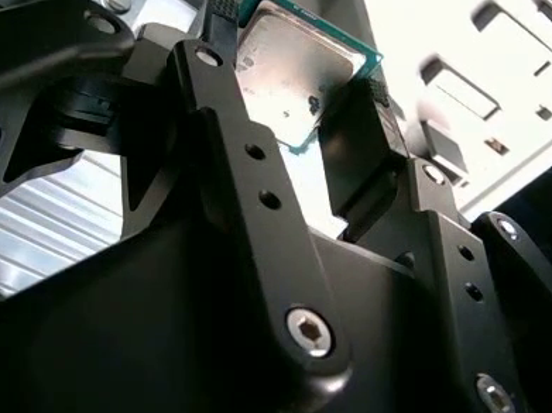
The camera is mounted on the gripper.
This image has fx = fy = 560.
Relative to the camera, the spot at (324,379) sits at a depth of 2.6 inches.
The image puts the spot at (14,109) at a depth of 3.4 inches.
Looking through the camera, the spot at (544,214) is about 60.8 inches away.
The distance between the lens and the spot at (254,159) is 3.6 inches.
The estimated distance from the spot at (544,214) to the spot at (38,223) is 55.6 inches.
